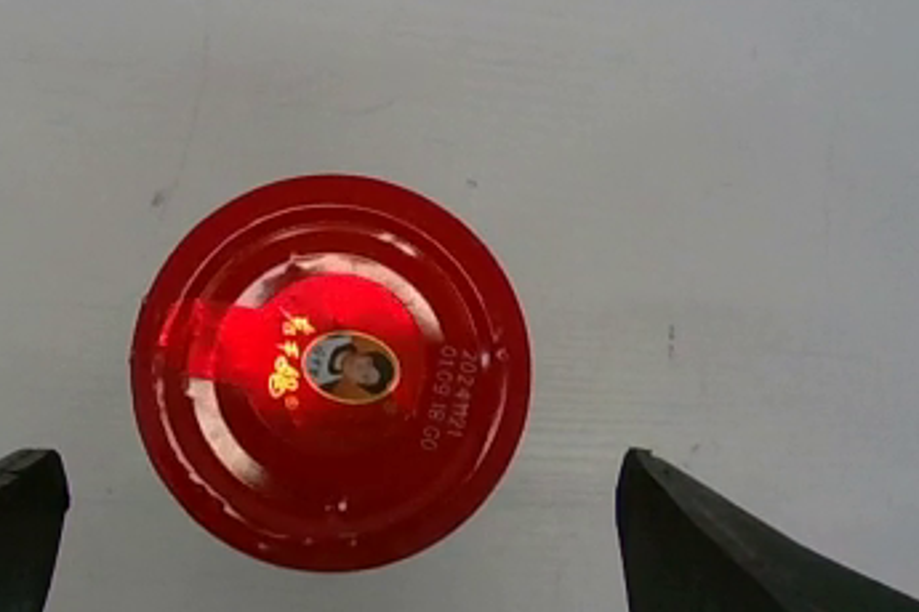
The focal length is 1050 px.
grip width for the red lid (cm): 6.4
